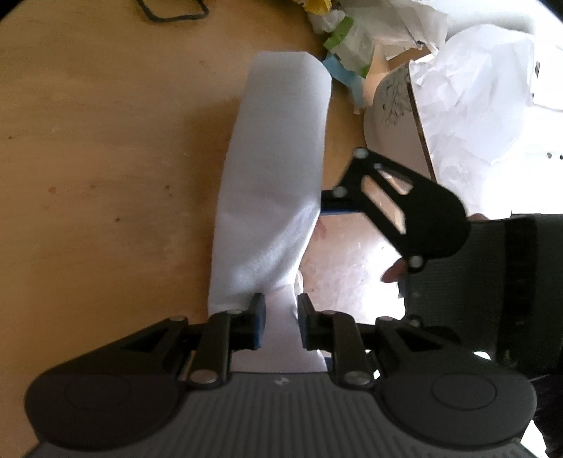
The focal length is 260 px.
Give the pixel coordinates of the wooden table. -> (106, 159)
What's the distance to the point at (394, 169) from the camera position? Answer in mm. Roughly is fine. Just the number. -> 152
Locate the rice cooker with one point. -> no rice cooker visible
